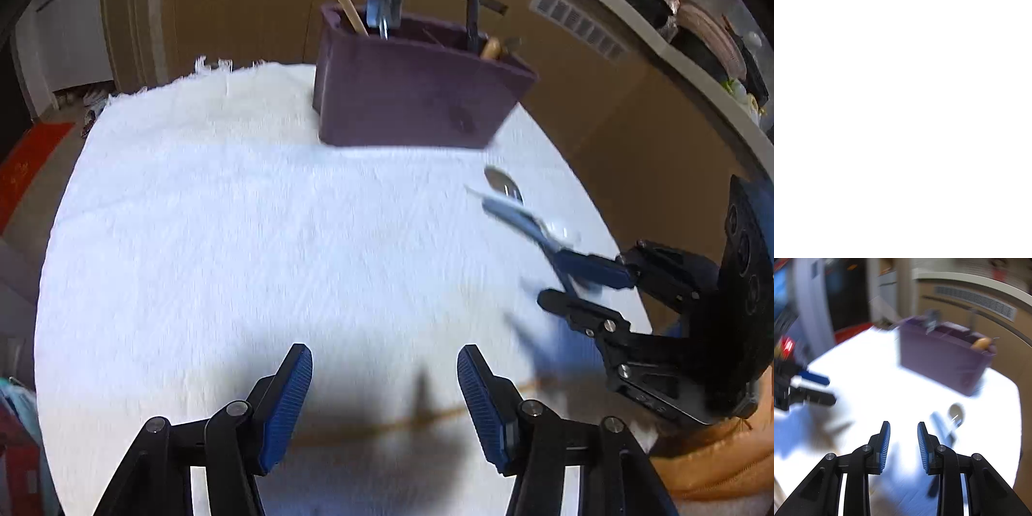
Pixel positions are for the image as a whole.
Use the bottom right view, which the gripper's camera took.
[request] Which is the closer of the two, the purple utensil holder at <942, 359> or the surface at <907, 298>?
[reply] The purple utensil holder at <942, 359> is nearer.
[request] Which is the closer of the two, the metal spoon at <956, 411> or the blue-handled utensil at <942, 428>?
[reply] The blue-handled utensil is nearer.
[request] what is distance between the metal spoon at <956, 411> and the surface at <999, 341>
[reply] That's roughly 22.3 in.
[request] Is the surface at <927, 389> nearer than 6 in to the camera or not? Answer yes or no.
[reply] no
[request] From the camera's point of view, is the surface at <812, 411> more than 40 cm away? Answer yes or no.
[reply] no
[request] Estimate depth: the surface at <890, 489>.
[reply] I'd say 4.5 in.
